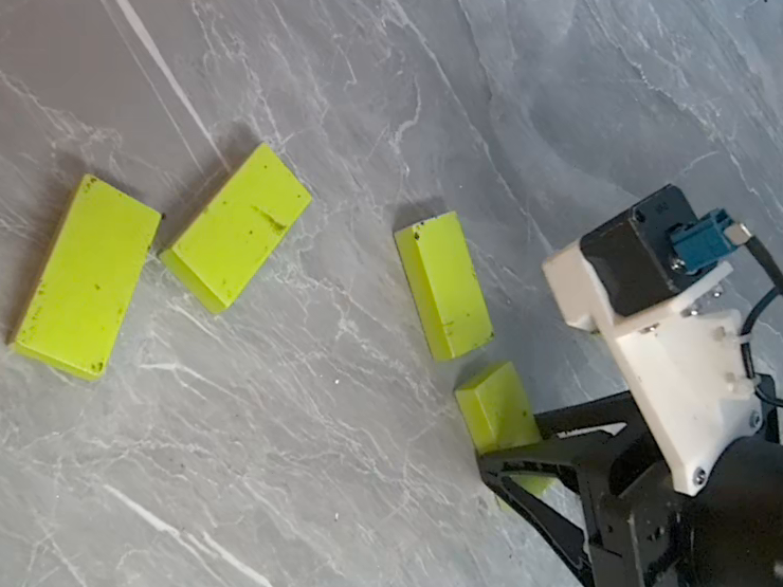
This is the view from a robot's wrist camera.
Let me check the distance from the green brick at pixel <490, 397> to the lime-green block at pixel <67, 335>. Give it in mm. -> 190 millimeters
How far does the lime-green block at pixel <67, 335> extend at its longest? Give it in mm. -> 60 millimeters
What depth does the camera see the lime-green block at pixel <67, 335> at? Give it in mm. -> 231 millimeters
Say the depth of the green brick at pixel <490, 397>. Give it in mm. -> 331 millimeters
